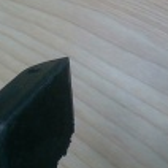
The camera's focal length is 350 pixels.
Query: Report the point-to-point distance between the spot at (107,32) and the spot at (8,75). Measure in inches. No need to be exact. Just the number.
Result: 2
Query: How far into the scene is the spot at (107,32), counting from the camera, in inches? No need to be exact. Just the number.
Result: 7
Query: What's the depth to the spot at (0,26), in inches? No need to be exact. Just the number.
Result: 7
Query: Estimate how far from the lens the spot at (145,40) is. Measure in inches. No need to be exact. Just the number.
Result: 6
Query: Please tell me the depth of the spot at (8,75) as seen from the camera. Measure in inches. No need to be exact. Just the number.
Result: 7
